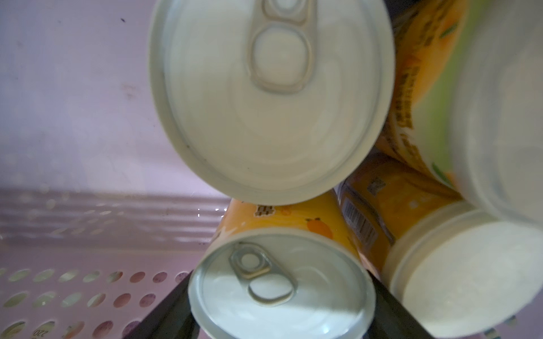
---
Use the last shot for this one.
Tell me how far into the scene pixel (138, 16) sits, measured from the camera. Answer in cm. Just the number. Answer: 10.3
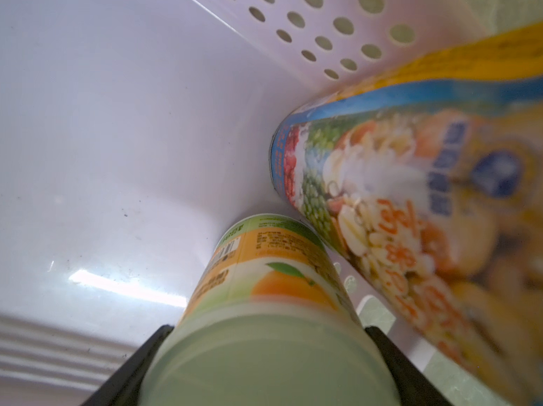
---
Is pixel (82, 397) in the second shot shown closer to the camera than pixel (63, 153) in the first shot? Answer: no
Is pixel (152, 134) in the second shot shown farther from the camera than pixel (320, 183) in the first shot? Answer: yes
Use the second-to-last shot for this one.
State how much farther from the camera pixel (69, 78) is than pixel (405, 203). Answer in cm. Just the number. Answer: 2.4
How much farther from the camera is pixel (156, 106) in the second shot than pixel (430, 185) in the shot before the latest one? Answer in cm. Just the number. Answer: 4.0
